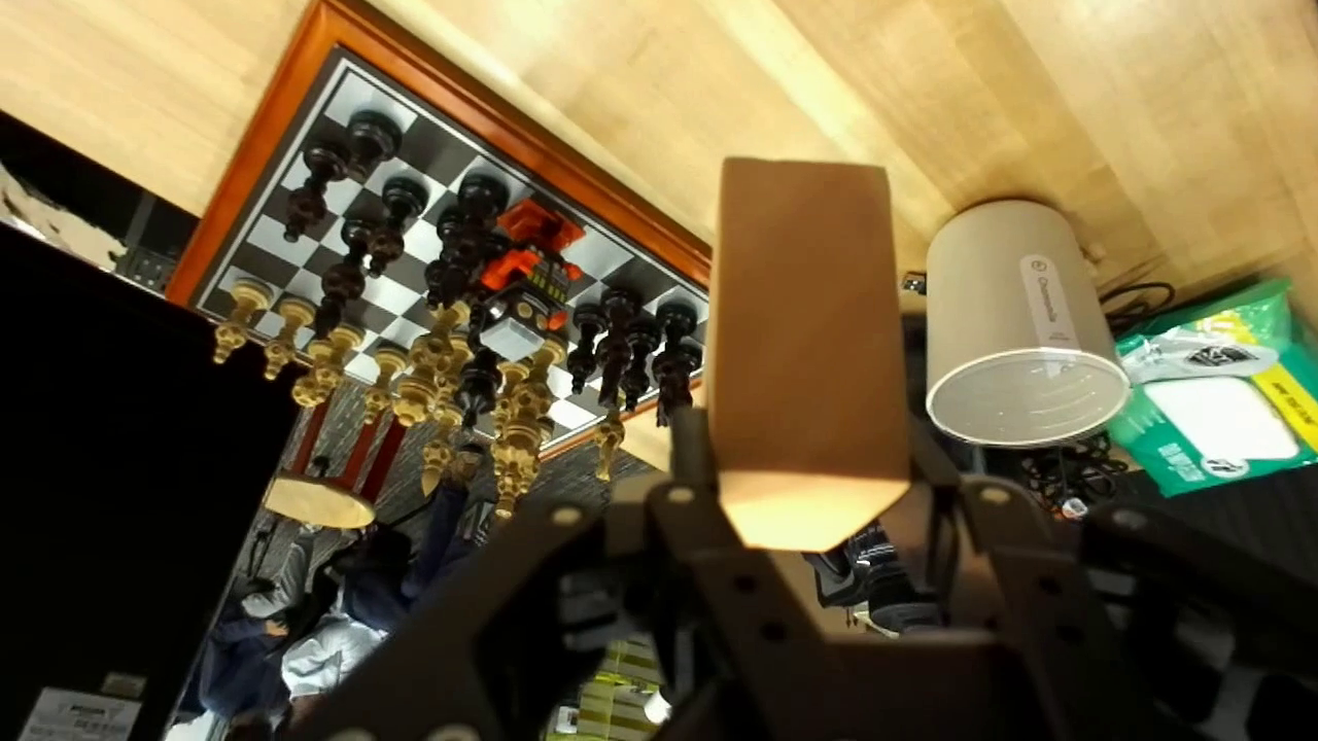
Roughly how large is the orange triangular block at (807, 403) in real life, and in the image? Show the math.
Physical size ~ 8.7 cm
Edge pixels: (807, 163), (807, 551)
Apparent size = 551 - 163 = 388 px
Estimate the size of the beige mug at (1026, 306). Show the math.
Physical size ~ 14.9 cm
Edge pixels: (1026, 201), (1028, 446)
Apparent size = sqrt((1028 - 1026)**2 + (446 - 201)**2) = 245 px
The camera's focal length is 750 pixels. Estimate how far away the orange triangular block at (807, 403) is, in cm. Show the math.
Depth = focal length * physical size / apparent size = 750 * 8.7 / 388 = 16.8 cm
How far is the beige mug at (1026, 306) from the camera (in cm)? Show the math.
Depth = focal length * physical size / apparent size = 750 * 14.9 / 245 = 45.6 cm
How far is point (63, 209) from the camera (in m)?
1.364
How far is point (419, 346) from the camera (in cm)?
53.2
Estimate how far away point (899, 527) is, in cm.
15.4
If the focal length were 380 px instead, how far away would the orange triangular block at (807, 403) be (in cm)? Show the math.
Depth = focal length * physical size / apparent size = 380 * 8.7 / 388 = 8.5 cm
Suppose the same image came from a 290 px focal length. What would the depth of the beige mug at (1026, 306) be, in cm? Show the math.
Depth = focal length * physical size / apparent size = 290 * 14.9 / 245 = 17.6 cm
